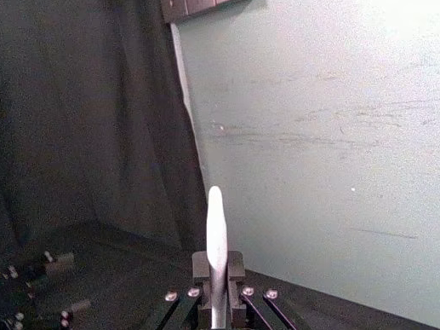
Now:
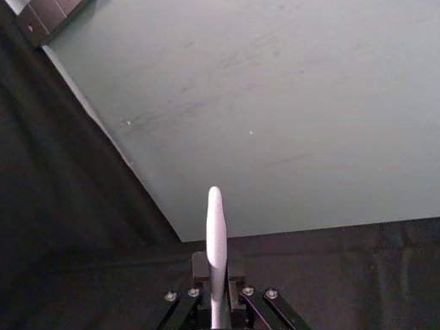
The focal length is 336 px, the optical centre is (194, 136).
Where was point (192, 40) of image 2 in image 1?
[335, 75]
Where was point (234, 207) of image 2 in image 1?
[292, 255]
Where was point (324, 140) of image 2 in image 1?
[436, 230]
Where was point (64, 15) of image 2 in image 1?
[212, 3]
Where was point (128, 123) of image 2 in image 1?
[221, 128]
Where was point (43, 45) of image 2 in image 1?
[173, 23]
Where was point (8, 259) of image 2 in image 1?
[56, 210]
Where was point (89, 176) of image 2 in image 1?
[160, 163]
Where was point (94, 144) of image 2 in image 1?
[178, 135]
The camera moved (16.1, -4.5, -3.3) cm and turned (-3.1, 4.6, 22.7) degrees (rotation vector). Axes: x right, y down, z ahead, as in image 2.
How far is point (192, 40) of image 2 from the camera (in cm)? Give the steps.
Same point in image 1: (335, 75)
Lens distortion: small
With the camera's turn undone = (335, 75) rotated by (3.1, -4.6, -22.7) degrees = (270, 14)
Shift in x = 270 - 192 = 78 px
Pixels from centre = 270 - 194 = 76 px
Depth = (focal length * move right - pixels from centre * move ahead) / shift = (336 * 16.1 - 76 * (-3.3)) / 78 = (5409.6 - (-250.8)) / 78 = 5660.4 / 78 = 72.6 cm
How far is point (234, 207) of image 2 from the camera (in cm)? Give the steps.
Same point in image 1: (292, 255)
Lens distortion: small
With the camera's turn undone = (292, 255) rotated by (3.1, -4.6, -22.7) degrees = (296, 193)
Shift in x = 296 - 234 = 62 px
Pixels from centre = 296 - 194 = 102 px
Depth = (focal length * move right - pixels from centre * move ahead) / shift = (336 * 16.1 - 102 * (-3.3)) / 62 = (5409.6 - (-336.6)) / 62 = 5746.2 / 62 = 92.7 cm
